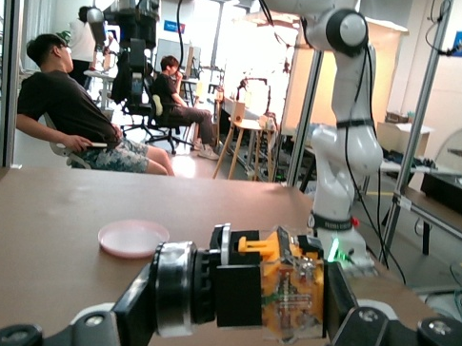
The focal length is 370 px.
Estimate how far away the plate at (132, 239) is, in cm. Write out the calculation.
Actual size ≈ 17.8 cm
Edge pixels: (98, 239), (168, 239)
Size in pixels = 168 − 98 = 70 px
Depth = focal length × actual size / size in pixels = 370 × 17.8 / 70 = 94.1 cm
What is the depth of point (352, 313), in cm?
11.3
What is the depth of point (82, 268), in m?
0.848
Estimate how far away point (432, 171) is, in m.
2.105
